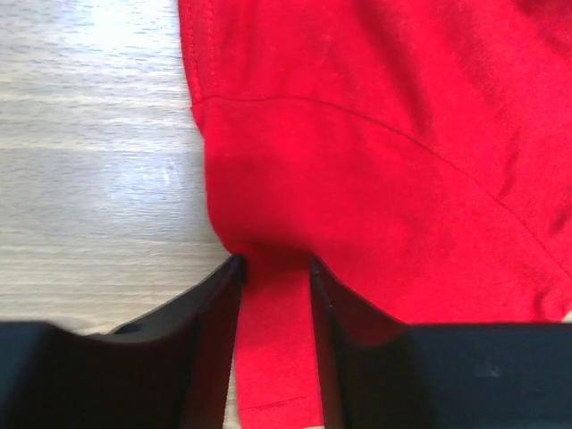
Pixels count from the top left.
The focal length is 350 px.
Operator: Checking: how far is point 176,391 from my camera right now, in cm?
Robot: That's 7 centimeters.
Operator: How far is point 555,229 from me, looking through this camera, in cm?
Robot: The camera is 16 centimeters from point 555,229.
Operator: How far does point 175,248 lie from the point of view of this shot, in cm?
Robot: Estimated at 15 centimeters.
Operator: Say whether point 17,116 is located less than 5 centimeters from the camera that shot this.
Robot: nope
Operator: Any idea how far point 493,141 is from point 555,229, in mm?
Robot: ~55 millimeters
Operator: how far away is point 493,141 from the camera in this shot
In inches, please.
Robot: Depth: 5 inches.
